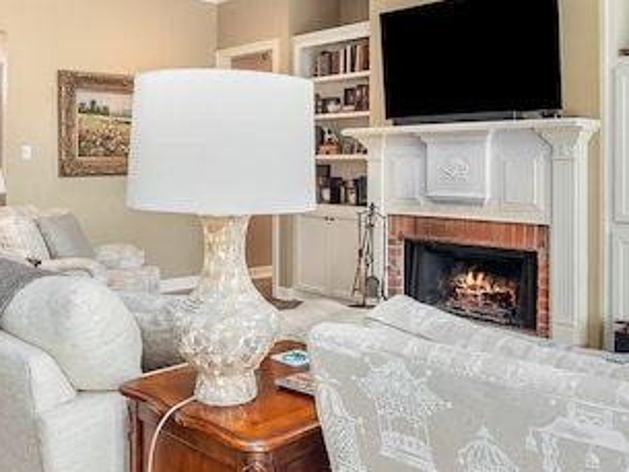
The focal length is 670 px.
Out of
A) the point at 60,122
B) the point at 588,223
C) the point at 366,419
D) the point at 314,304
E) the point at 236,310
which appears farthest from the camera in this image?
the point at 60,122

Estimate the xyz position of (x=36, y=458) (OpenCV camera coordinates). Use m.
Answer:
(-0.74, 0.58, 1.81)

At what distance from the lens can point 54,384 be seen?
1772mm

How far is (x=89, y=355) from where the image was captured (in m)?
1.75

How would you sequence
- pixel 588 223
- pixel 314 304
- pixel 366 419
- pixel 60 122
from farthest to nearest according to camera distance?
pixel 60 122, pixel 588 223, pixel 314 304, pixel 366 419

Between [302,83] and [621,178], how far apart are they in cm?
312

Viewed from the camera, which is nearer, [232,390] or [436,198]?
[232,390]

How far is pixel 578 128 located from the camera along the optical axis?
3.87 metres

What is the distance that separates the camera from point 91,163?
5.78m

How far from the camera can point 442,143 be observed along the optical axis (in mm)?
4538

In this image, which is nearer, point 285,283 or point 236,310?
point 236,310

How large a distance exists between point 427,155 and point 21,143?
3.25 metres

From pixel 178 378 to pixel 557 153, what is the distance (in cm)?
304

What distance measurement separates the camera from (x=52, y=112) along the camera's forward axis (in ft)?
18.1

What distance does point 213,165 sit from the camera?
134 centimetres

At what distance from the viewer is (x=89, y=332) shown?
5.67 feet

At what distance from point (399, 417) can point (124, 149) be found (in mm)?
5339

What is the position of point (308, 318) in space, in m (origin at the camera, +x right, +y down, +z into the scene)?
(-0.03, 0.28, 2.41)

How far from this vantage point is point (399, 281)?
4.89 m

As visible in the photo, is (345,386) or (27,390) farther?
(27,390)

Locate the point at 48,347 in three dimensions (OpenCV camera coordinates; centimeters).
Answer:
(-70, 29, 178)

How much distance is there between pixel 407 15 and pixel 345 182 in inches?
63.3

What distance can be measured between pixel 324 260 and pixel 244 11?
249cm
